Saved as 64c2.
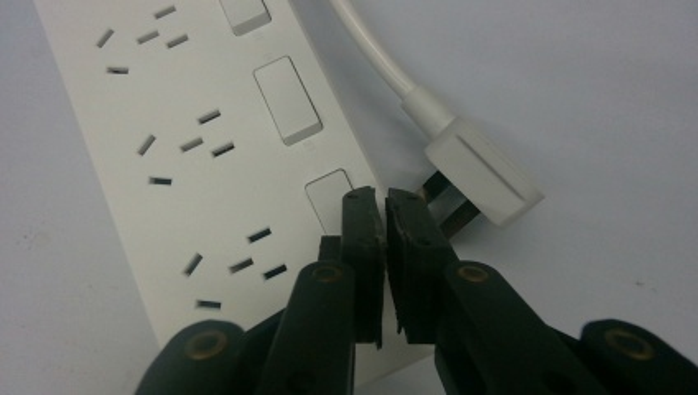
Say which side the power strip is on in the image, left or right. left
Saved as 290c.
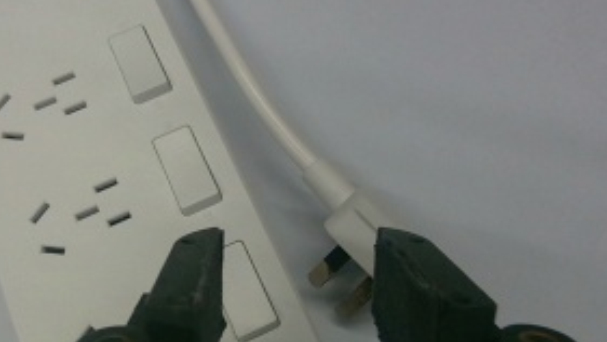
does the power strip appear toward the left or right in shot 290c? left
